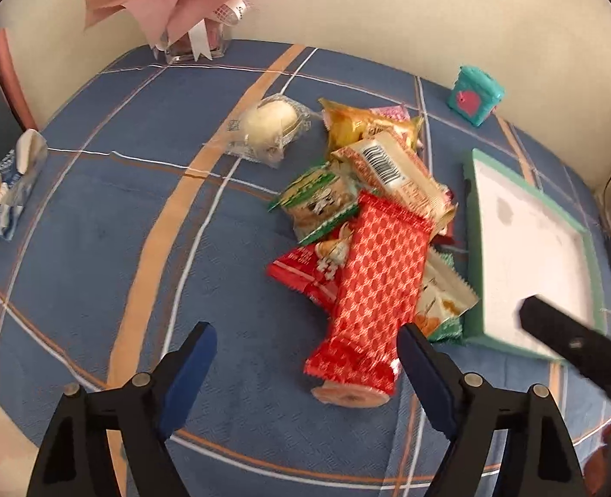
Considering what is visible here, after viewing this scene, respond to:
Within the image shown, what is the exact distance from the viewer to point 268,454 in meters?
0.14

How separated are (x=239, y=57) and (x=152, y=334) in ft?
1.37

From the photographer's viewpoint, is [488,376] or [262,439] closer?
[262,439]

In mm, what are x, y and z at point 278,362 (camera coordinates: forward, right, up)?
(166, -18, -76)

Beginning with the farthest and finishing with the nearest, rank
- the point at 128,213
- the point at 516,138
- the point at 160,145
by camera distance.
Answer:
the point at 516,138 > the point at 160,145 > the point at 128,213

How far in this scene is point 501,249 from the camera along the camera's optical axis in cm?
21.9

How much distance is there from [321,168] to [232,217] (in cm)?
8.3

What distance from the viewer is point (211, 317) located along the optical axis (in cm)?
17.5

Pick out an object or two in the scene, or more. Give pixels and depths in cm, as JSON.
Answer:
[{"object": "long red patterned foil packet", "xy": [379, 287], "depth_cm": 14.3}, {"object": "blue plaid-covered worktop", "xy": [90, 218], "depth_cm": 20.0}]

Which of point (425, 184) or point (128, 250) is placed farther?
point (128, 250)

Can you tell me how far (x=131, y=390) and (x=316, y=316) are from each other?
138 mm

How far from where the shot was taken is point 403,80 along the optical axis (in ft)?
1.12

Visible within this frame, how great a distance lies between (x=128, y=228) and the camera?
0.20 metres

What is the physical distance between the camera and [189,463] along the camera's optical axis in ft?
0.41

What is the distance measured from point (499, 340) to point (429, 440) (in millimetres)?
92

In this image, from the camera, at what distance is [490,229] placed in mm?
228

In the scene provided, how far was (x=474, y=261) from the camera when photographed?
0.627 feet

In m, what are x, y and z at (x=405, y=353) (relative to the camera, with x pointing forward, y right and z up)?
(0.093, 0.039, -0.041)
